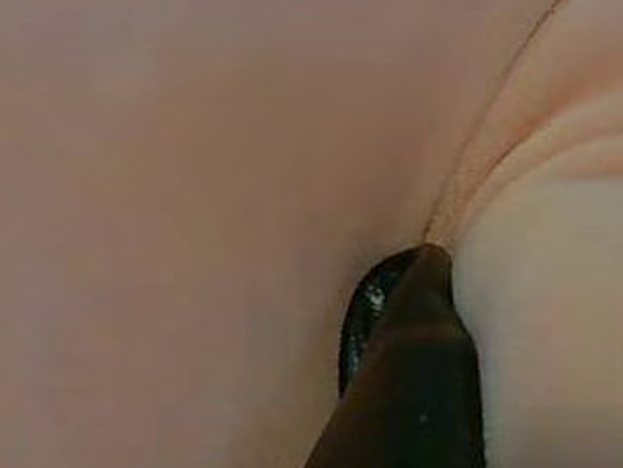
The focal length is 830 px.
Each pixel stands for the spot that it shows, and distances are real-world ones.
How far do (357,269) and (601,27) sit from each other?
0.04 meters

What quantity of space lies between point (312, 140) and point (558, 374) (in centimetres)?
4.4

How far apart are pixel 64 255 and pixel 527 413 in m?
0.05

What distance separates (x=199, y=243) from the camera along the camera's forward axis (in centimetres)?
9.0

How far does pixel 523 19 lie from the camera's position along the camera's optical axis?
3.90 inches

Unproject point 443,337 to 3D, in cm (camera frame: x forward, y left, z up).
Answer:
(6.7, -1.1, -0.8)

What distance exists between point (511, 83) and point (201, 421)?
0.167ft

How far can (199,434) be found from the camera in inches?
3.33

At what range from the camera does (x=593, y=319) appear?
65 mm

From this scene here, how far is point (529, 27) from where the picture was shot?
99 millimetres

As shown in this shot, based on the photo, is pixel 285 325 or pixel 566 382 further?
pixel 285 325

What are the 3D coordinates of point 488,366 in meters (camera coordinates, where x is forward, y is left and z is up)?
(0.064, -0.014, -0.010)

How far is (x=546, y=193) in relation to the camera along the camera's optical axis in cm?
8.2

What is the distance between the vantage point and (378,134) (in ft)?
0.32

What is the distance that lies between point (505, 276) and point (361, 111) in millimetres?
33

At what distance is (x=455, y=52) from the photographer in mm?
99

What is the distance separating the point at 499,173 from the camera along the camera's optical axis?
0.09m

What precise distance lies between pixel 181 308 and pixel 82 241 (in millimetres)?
12

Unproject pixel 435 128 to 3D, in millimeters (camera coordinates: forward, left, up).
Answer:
(98, -15, 13)

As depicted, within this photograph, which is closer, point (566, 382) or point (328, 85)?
point (566, 382)
